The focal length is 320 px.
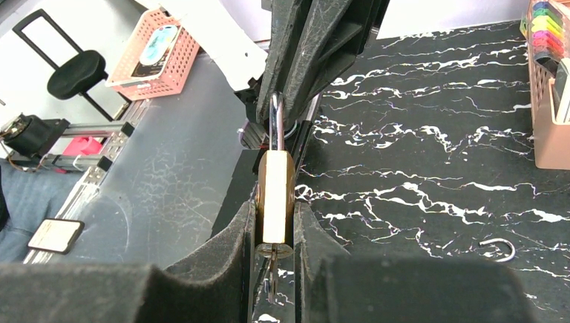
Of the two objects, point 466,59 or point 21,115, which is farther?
point 21,115

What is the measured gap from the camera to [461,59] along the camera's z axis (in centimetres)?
55.9

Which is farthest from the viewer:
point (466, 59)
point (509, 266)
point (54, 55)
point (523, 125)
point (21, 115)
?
point (54, 55)

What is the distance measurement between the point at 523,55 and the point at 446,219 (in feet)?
1.053

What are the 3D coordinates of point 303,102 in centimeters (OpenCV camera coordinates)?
(1.0, -3.2, 18.0)

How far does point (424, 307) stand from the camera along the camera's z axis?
0.098 feet

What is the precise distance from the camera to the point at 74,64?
68.95 inches

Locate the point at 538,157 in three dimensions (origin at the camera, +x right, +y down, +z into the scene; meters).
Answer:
(0.322, -0.006, 0.395)

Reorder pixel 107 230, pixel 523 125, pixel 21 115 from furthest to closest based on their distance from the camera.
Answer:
1. pixel 21 115
2. pixel 107 230
3. pixel 523 125

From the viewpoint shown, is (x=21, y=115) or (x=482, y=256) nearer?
(x=482, y=256)

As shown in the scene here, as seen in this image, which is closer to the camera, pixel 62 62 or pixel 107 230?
pixel 107 230

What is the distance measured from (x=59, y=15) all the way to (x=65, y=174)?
5.057ft

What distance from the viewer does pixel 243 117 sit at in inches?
27.64

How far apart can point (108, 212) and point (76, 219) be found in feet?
0.321

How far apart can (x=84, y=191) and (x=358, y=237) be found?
2.216ft

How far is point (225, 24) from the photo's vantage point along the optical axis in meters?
0.461

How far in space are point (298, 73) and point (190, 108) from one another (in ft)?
2.264

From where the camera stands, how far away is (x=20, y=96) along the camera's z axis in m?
1.760

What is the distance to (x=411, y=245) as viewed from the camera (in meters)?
0.411

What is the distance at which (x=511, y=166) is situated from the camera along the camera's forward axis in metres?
0.418

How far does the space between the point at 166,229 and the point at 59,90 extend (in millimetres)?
1508

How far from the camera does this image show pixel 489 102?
1.596 feet

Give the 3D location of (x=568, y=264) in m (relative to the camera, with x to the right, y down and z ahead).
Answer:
(0.309, 0.112, 0.334)
